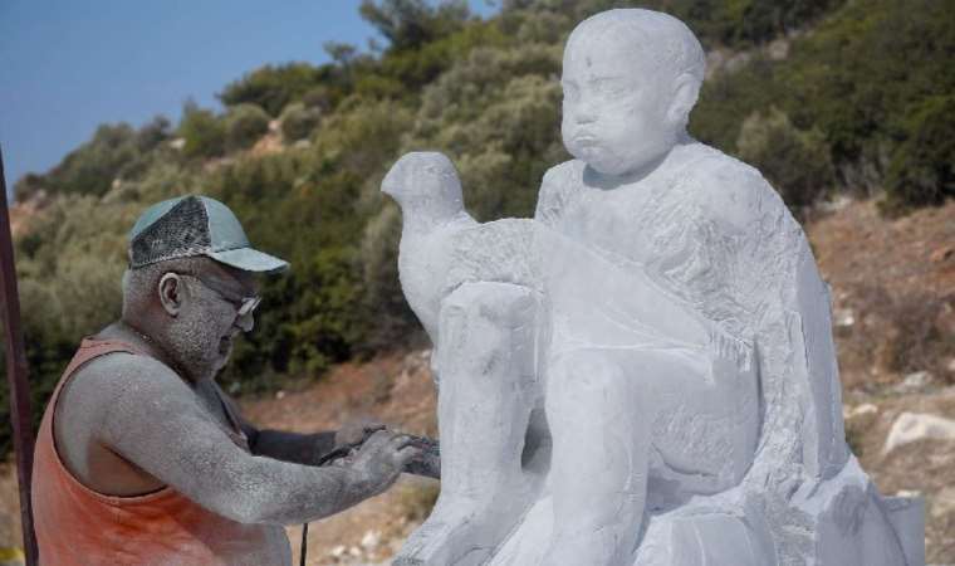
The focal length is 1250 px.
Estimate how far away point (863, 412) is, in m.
8.48
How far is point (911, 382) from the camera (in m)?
9.14
